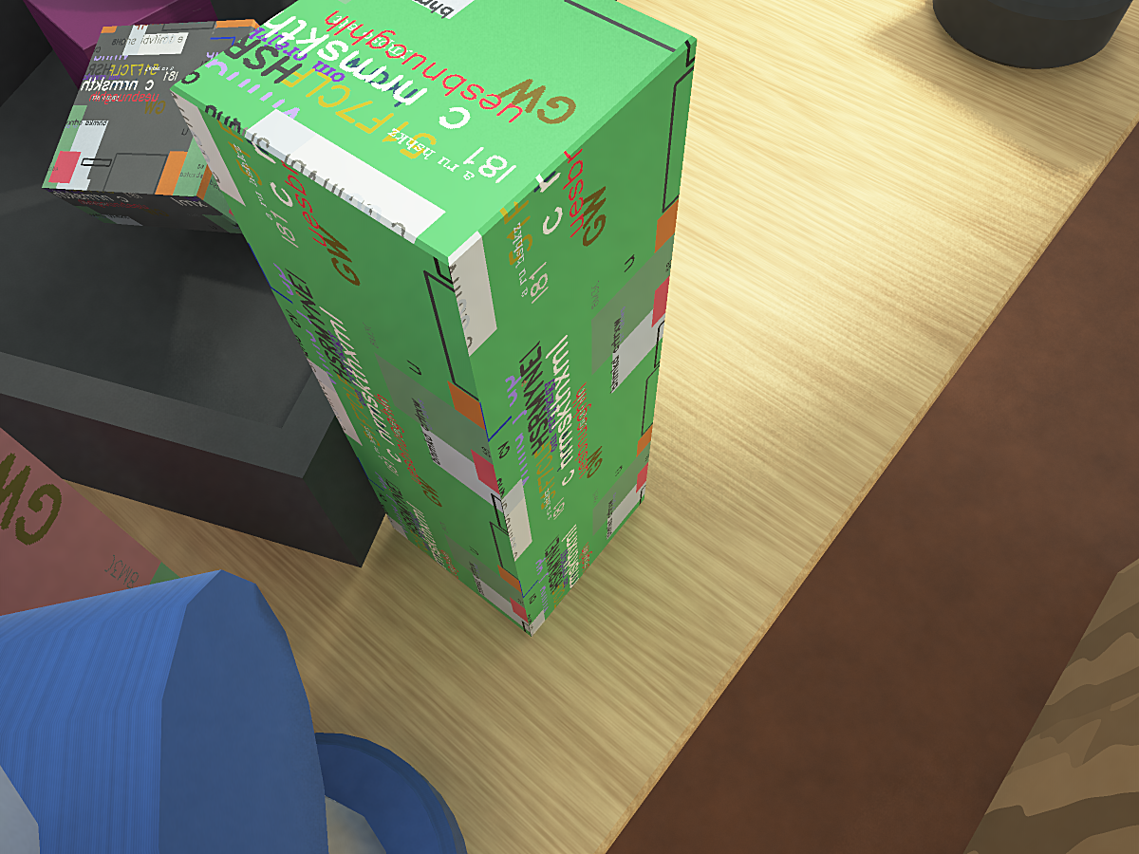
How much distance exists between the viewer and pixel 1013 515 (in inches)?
38.61

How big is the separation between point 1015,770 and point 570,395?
2.712ft

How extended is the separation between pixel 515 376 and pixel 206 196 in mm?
201

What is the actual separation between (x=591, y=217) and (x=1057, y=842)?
687mm

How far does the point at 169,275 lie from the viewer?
392 millimetres

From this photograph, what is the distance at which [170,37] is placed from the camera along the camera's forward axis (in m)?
0.341

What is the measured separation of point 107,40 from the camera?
0.355 m

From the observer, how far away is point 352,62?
0.517ft

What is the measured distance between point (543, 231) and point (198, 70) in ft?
0.230

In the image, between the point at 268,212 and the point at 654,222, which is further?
the point at 654,222

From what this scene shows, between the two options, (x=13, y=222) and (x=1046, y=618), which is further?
(x=1046, y=618)

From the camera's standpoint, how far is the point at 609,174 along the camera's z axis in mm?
161

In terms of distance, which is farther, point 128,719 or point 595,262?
point 595,262

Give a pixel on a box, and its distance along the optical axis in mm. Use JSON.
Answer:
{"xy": [468, 255], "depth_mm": 137}

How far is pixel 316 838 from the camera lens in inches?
5.63

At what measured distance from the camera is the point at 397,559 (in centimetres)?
32.4

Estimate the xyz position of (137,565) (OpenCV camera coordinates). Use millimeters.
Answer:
(-109, 35, 217)

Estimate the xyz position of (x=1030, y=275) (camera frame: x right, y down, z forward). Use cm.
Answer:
(61.4, -20.2, 115.1)
